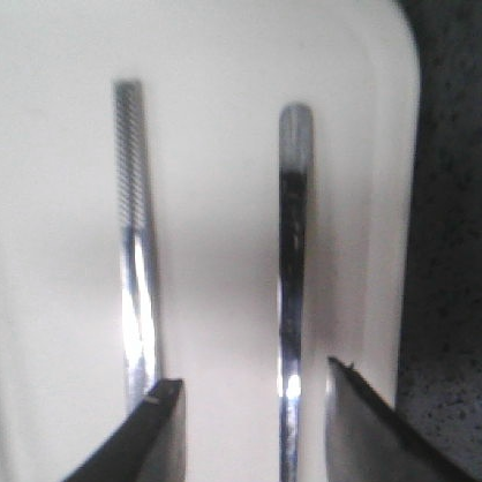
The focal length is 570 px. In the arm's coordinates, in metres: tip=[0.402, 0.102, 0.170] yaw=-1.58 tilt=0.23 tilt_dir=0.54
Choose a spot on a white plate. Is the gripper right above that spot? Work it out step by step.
White plate: at (22, 74)
Where the gripper would land: (283, 332)
Gap right in the image ≈ -0.075 m
Gap up in the image ≈ 0.079 m
Image right, in the arm's axes = (cos(yaw), sin(yaw)) = (cos(-1.58), sin(-1.58)) = (-0.009, -1.000)
Image up, in the arm's axes = (-sin(yaw), cos(yaw)) = (1.000, -0.009)
Move = gap right × image right + gap up × image up = -0.075 × (-0.009, -1.000) + 0.079 × (1.000, -0.009) = (0.080, 0.074) m
New position = tip + move = (0.402, 0.102) + (0.080, 0.074) = (0.482, 0.176) m
Distance to move = √(0.080² + 0.074²) = 0.109 m
Lined up (within 0.02 m)? 0.109 ≥ 0.02, so no
